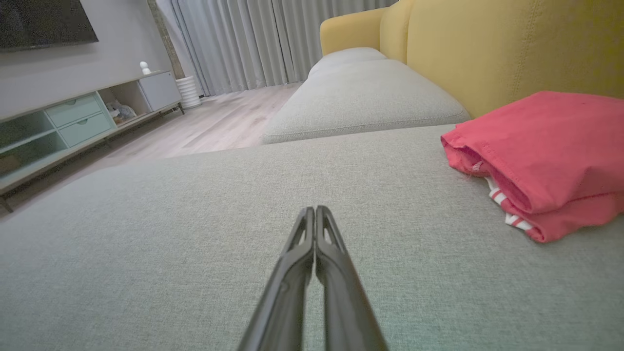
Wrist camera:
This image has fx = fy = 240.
The surface at (75,102) sits 168.9 centimeters from the camera.
The surface at (471,316) sits 14.7 centimeters from the camera.
The garment at (551,161) sits 18.5 centimeters from the camera.
